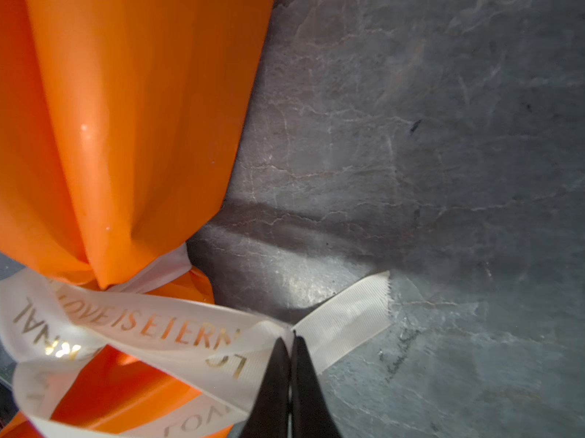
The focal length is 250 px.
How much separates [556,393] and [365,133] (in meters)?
0.14

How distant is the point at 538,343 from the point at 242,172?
158 millimetres

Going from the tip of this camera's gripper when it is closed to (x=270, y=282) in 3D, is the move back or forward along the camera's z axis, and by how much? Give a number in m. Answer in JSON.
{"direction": "forward", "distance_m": 0.054}

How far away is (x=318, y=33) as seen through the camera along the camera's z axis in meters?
0.11

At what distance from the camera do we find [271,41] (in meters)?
0.12

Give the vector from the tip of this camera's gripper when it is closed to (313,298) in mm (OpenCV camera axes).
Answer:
(14, -5, 47)

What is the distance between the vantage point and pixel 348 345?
13.9 centimetres

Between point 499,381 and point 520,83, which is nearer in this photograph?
point 520,83

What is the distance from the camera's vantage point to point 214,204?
135 mm

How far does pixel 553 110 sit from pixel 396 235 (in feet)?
0.23

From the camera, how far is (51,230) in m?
0.10

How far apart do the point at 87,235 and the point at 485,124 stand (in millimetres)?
162

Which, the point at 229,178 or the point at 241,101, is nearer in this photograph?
the point at 241,101

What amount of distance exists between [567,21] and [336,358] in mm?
167

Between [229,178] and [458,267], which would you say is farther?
[229,178]

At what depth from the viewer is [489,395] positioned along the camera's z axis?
12.2cm

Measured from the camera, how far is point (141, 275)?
0.412 feet

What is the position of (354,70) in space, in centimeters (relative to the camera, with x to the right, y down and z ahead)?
(2.8, -6.3, 11.0)

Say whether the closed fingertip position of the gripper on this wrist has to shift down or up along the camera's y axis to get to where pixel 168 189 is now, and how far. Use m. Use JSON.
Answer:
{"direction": "up", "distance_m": 0.059}

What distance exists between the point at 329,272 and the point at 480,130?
9.0 cm

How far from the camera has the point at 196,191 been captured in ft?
0.39

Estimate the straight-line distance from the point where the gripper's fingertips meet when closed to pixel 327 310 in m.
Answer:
0.05

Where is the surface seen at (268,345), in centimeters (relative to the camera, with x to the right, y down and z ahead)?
(-1.0, 5.1, 10.9)

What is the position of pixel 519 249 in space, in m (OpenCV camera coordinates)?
(0.094, 0.012, 0.105)

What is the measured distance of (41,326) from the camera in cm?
10.8
